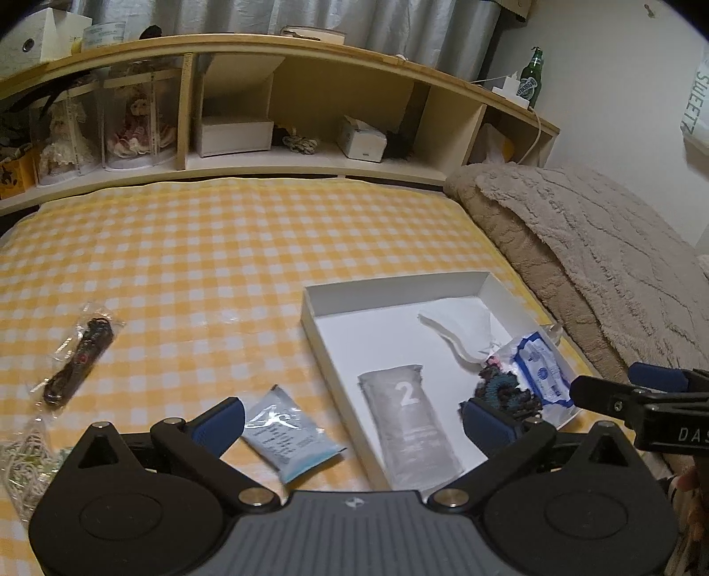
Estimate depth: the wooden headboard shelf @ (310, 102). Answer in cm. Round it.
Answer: Approximately 75 centimetres.
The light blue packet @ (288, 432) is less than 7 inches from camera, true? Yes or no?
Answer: No.
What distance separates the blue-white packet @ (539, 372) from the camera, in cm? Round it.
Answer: Approximately 38 centimetres.
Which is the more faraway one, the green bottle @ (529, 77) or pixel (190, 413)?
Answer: The green bottle @ (529, 77).
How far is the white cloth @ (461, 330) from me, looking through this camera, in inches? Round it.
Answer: Approximately 17 inches.
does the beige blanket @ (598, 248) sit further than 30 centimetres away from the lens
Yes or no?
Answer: Yes.
